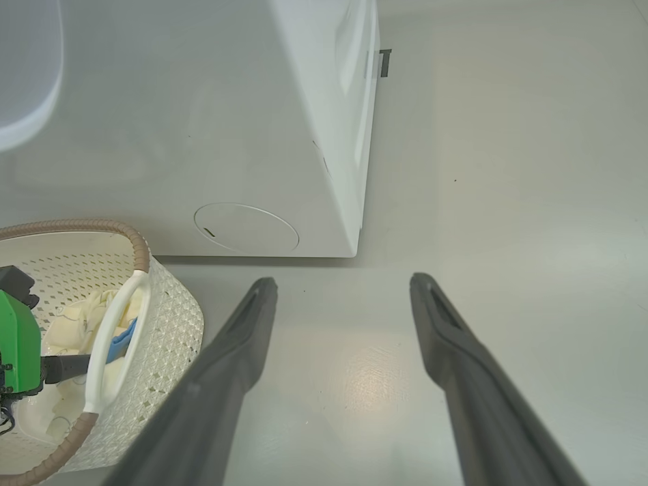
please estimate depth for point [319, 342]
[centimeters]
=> 36.6 cm
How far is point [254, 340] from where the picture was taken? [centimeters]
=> 8.5 cm
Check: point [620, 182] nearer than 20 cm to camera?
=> no
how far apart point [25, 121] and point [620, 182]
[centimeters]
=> 60.4 cm
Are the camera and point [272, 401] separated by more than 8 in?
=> yes
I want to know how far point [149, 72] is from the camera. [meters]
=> 0.196 m
